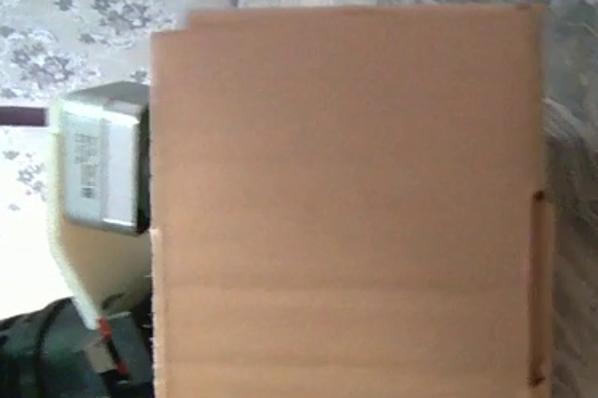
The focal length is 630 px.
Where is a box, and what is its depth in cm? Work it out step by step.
Pixel: (351, 230)
Opposite edges: (155, 315), (549, 315)
Size in the image = 549 - 155 = 394 px
Physical size: about 4.3 cm
Depth = focal length * physical size / size in the image = 630 * 4.3 / 394 = 6.9 cm
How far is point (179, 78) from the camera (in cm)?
6.7
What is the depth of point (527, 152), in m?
0.062
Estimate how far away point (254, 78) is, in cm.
6.5
